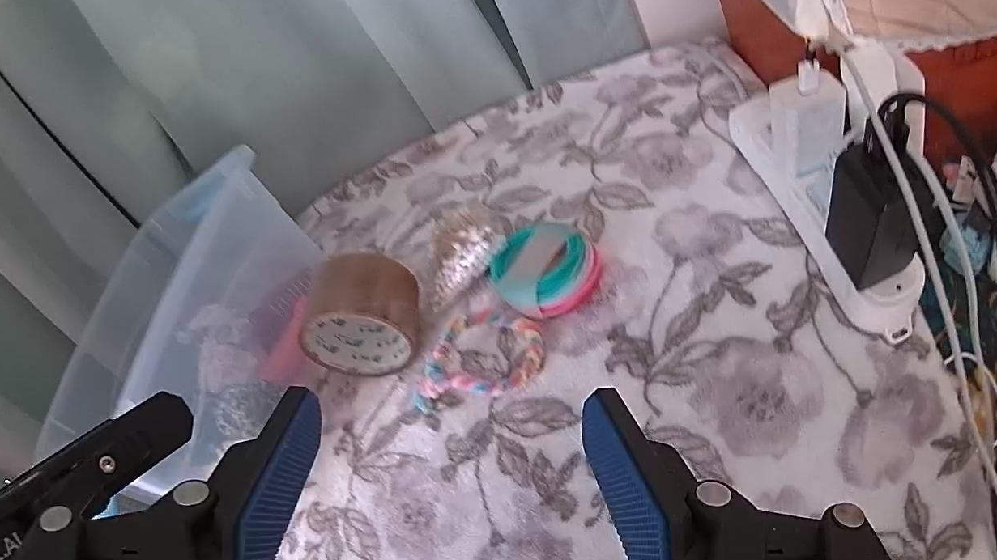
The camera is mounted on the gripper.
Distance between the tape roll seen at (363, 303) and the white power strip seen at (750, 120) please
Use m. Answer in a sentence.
A straight line from the tape roll seen at (363, 303) to the white power strip seen at (750, 120) would be 0.288 meters long.

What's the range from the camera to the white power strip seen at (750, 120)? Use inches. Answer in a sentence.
Looking through the camera, the white power strip seen at (750, 120) is about 11.0 inches away.

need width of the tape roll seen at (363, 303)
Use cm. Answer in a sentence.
Measured across, the tape roll seen at (363, 303) comes to 7.6 centimeters.

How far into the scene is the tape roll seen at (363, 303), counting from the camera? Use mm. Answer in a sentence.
From the lens, the tape roll seen at (363, 303) is about 321 millimeters away.

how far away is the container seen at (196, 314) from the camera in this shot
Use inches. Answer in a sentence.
The camera is separated from the container seen at (196, 314) by 11.8 inches.

